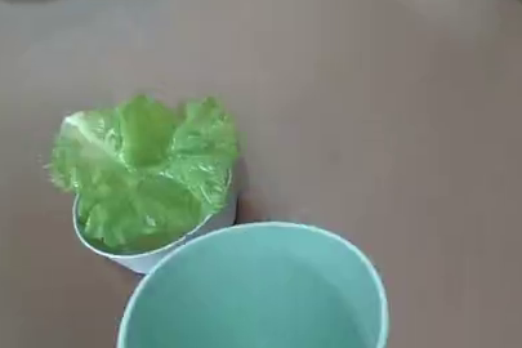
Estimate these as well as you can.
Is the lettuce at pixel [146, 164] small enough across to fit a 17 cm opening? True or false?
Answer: true
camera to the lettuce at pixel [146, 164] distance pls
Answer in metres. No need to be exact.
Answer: 0.36 m
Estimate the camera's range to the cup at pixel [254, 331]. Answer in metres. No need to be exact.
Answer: 0.17 m
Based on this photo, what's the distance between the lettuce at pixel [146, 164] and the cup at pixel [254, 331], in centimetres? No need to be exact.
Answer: 23 cm
